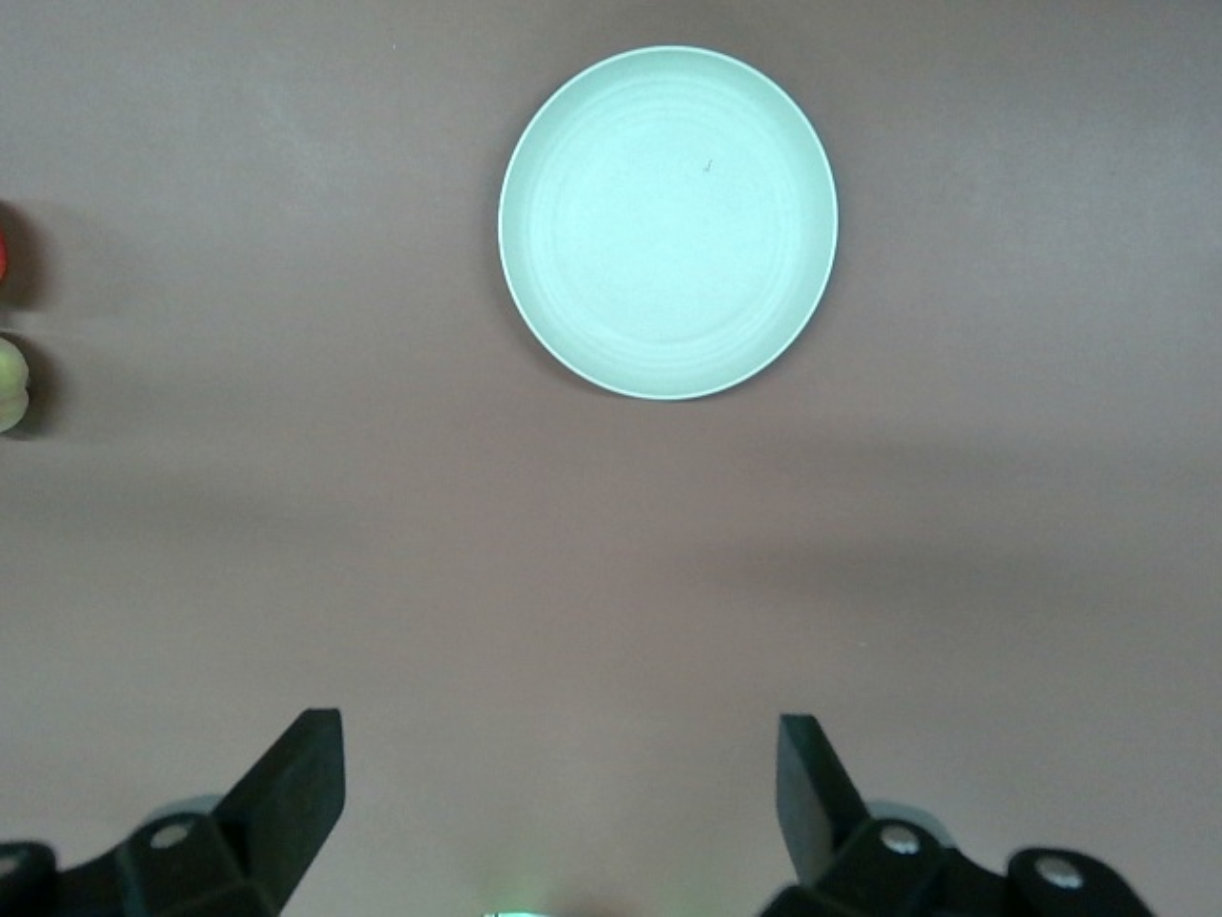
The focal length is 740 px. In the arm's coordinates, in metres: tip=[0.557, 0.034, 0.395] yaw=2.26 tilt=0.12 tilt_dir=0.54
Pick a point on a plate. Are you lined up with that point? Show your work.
Plate: pixel (669, 228)
Where the gripper would land: (604, 419)
Error right in the image ≈ 0.047 m
Error up in the image ≈ 0.134 m
Image right, in the arm's axes = (cos(yaw), sin(yaw)) = (cos(2.26), sin(2.26)) = (-0.636, 0.772)
Image up, in the arm's axes = (-sin(yaw), cos(yaw)) = (-0.772, -0.636)
Move = error right × image right + error up × image up = 0.047 × (-0.636, 0.772) + 0.134 × (-0.772, -0.636) = (-0.133, -0.049) m
New position = tip + move = (0.557, 0.034) + (-0.133, -0.049) = (0.424, -0.015) m
Distance to move = √((-0.133)² + (-0.049)²) = 0.142 m
Lined up (within 0.02 m)? 0.142 ≥ 0.02, so no
